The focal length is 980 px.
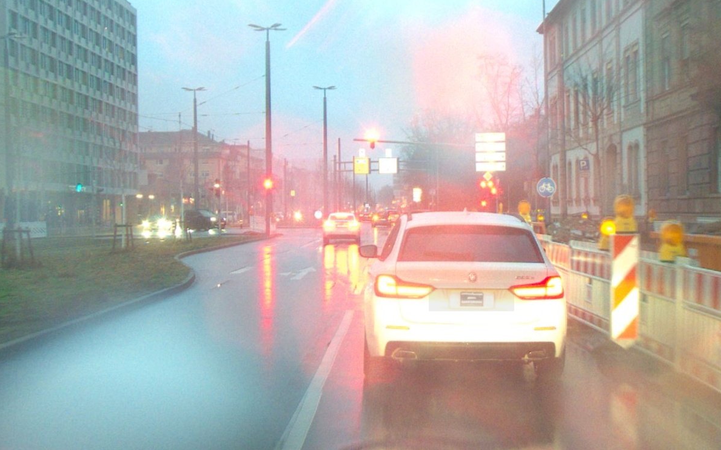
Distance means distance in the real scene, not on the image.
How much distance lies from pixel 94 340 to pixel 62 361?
118cm

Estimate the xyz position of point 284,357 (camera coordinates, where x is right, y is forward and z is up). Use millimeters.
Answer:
(-574, 7612, -966)

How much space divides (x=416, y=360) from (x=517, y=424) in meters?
0.93

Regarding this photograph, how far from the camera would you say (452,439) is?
7603 millimetres

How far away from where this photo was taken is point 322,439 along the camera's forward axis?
7605 millimetres

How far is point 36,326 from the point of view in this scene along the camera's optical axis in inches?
497

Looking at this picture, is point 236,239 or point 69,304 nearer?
point 69,304

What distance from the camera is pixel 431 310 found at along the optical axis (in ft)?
25.4

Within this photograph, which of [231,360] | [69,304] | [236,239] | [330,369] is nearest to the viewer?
[330,369]

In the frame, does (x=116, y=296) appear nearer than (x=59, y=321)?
No

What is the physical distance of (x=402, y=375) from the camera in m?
7.69

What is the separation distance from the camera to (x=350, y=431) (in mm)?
7561

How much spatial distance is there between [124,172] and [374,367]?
31.5m

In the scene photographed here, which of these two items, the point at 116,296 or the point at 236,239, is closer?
the point at 116,296

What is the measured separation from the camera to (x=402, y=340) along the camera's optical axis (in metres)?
7.72

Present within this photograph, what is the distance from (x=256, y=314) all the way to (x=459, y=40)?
170ft

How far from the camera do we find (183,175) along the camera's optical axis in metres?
47.9

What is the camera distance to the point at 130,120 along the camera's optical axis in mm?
37742

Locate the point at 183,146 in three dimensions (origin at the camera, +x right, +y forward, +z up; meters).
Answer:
(-8.48, 47.95, 3.63)

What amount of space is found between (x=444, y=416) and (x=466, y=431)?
0.67 feet

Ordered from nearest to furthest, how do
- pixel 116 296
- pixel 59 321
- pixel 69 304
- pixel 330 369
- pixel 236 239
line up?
1. pixel 330 369
2. pixel 59 321
3. pixel 69 304
4. pixel 116 296
5. pixel 236 239

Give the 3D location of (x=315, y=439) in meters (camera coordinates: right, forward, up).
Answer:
(-0.35, 7.61, -1.57)

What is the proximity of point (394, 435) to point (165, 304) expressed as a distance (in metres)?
8.69
